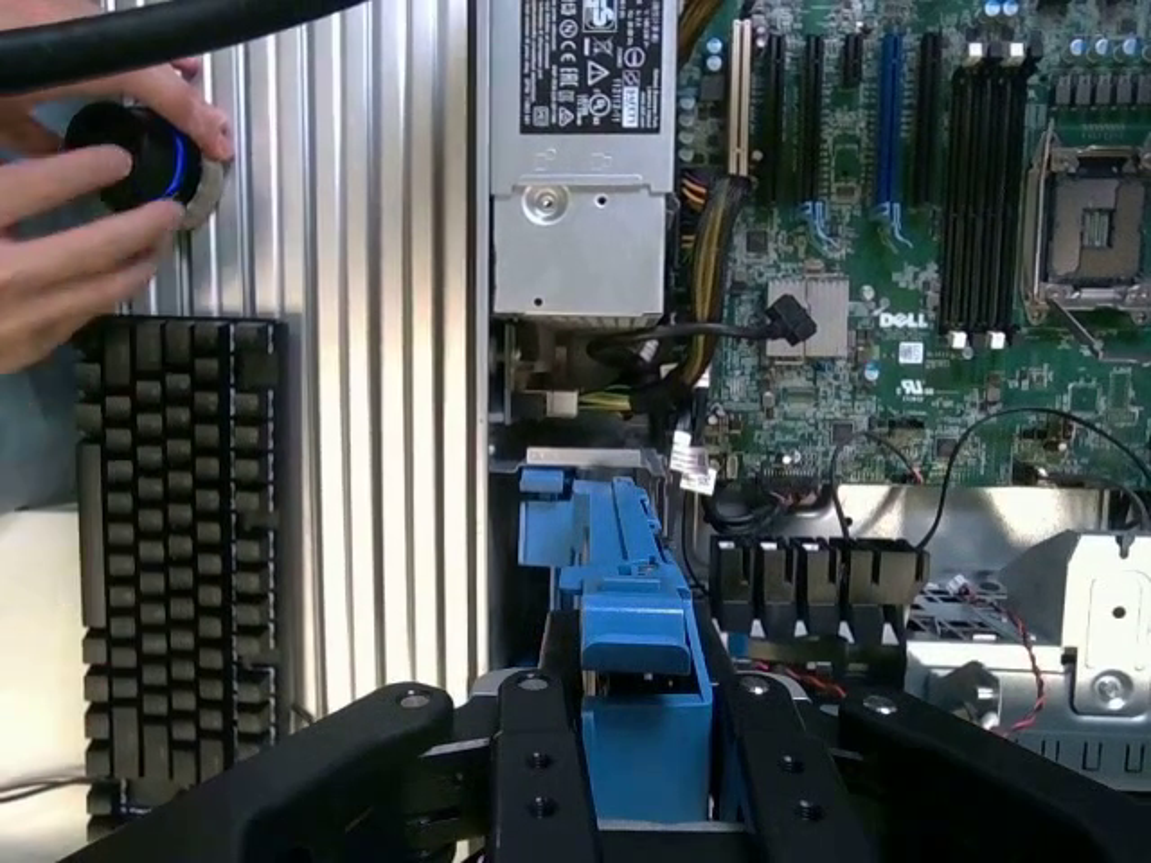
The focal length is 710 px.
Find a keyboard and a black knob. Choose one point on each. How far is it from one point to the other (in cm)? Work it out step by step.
Keyboard: pixel (180, 556), depth ≈ 42.3 cm
Black knob: pixel (133, 153), depth ≈ 38.6 cm
Difference in the image plane ≈ 22.9 cm
Depth difference = 42.3 - 38.6 = 3.7 cm
Distance = √(difference in the image plane² + depth difference²) = √(22.9² + 3.7²) = 23.2 cm
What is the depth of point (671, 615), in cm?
11.9
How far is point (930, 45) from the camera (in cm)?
37.2
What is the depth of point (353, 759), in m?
0.089
